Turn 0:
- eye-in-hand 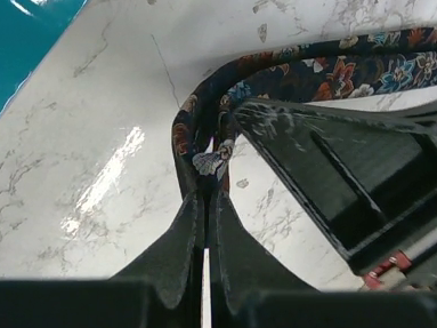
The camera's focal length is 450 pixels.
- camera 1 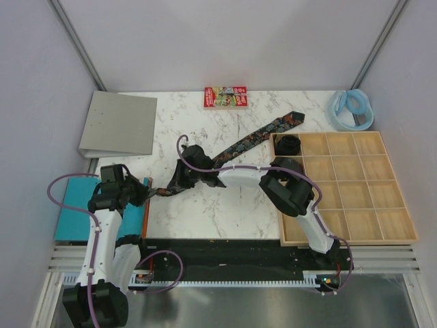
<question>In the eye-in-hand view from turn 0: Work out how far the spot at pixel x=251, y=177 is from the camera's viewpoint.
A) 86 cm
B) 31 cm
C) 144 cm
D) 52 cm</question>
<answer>B</answer>
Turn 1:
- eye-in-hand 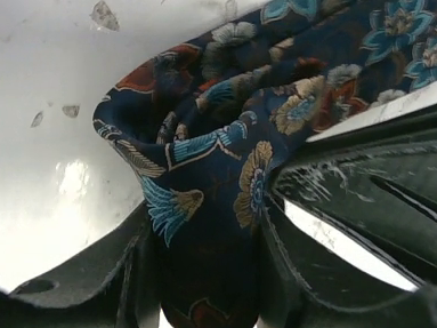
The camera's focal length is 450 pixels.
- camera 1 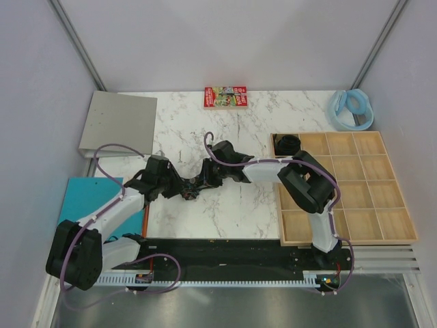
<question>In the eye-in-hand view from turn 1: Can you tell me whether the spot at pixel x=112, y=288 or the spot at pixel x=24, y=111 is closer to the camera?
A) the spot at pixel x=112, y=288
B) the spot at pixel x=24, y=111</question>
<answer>A</answer>
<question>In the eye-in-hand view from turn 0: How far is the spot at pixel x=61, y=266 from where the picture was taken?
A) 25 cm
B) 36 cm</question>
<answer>A</answer>
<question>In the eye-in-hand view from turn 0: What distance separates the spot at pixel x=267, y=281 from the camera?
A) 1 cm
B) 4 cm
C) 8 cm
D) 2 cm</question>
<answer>C</answer>
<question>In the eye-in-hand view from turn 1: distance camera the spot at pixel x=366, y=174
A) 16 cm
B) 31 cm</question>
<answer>A</answer>
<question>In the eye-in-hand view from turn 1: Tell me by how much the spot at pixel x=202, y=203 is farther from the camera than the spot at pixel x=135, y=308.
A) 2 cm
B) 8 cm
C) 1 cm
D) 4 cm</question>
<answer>D</answer>
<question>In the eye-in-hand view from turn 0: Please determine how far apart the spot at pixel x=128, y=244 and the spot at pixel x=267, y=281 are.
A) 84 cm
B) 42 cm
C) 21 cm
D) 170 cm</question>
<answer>C</answer>
